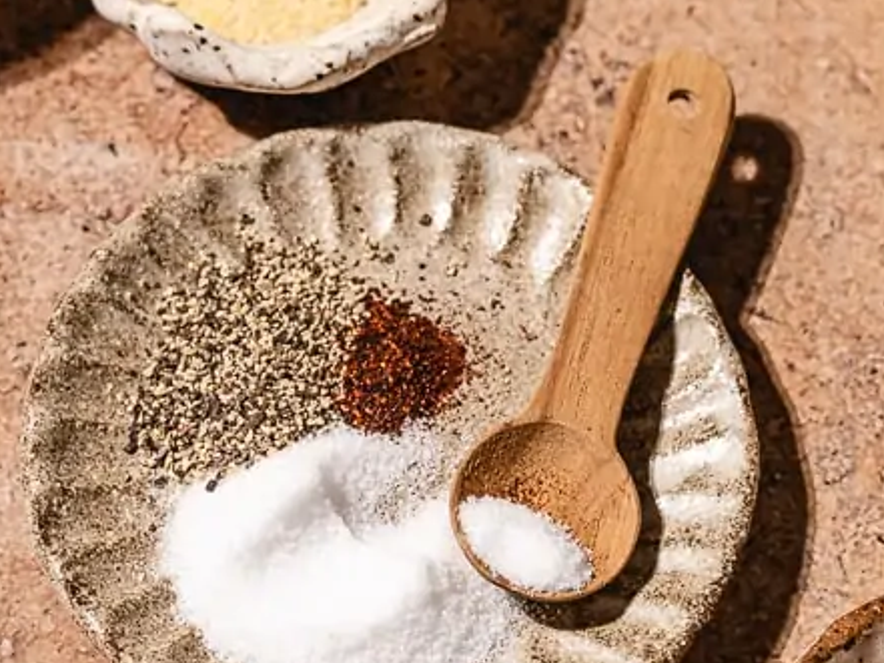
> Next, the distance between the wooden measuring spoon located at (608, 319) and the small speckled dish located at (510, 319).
1.9 cm
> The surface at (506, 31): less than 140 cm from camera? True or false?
True
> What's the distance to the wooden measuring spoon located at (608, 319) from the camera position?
54.1 cm
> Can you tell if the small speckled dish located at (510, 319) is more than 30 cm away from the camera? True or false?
True
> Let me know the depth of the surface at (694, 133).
55.8 cm
